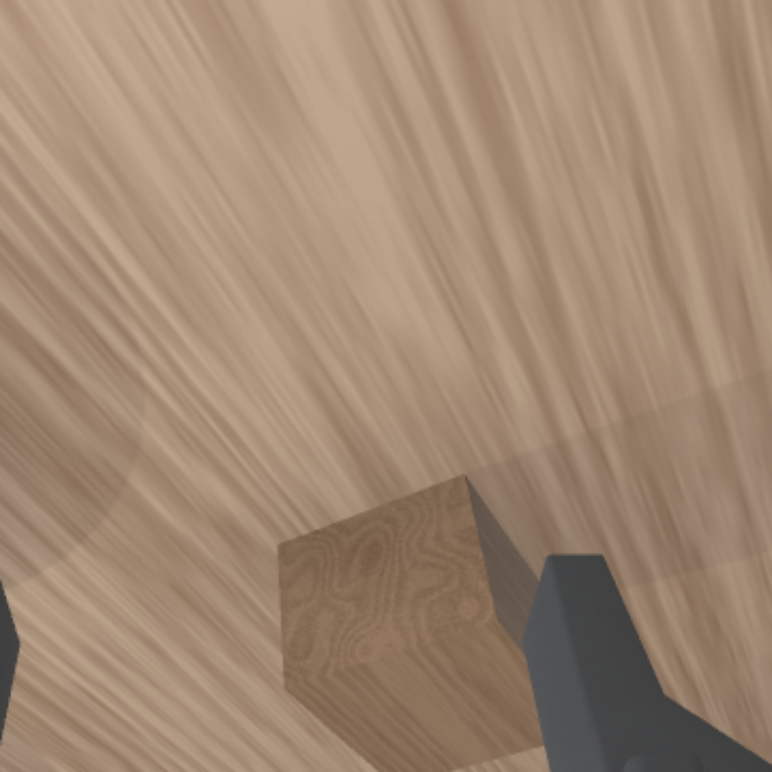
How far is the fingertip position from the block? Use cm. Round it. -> about 14 centimeters
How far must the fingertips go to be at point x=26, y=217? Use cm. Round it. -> about 12 centimeters
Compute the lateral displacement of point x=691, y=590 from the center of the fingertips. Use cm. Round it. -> right by 13 centimeters
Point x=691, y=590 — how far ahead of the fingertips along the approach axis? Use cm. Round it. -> about 11 centimeters
